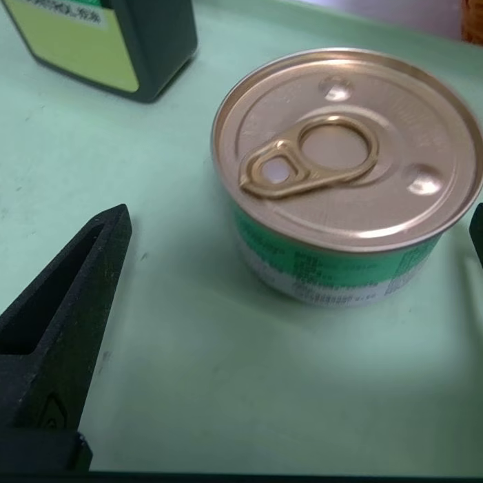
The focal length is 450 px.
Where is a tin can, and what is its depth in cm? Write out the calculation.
Position in the image: (350, 149)
Edges: (234, 209), (480, 132)
Size in pixels = √((480 − 234)² + (209 − 132)²) = 258 px
Actual size ≈ 6.5 cm
Distance from the camera = focal length × actual size / size in pixels = 450 × 6.5 / 258 = 11.3 cm
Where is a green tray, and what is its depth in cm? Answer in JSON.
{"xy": [252, 384], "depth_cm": 11.8}
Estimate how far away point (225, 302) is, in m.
0.130
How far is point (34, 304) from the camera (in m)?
0.091
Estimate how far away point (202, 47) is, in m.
0.192
